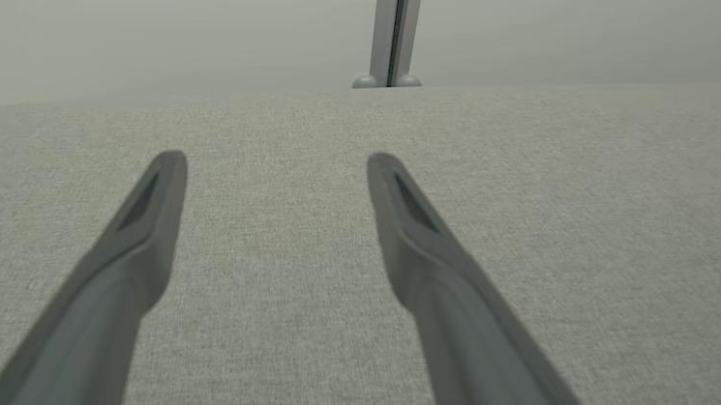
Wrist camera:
| the spot at pixel (320, 213) observed depth | 0.293 meters |
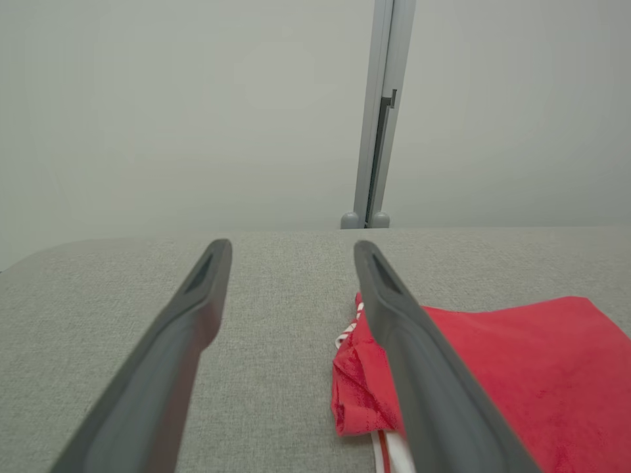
| the spot at pixel (59, 368) observed depth | 0.234 meters |
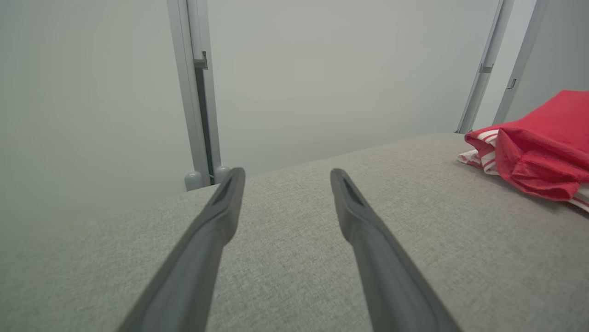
| the garment near (538, 152) observed depth | 0.234 meters |
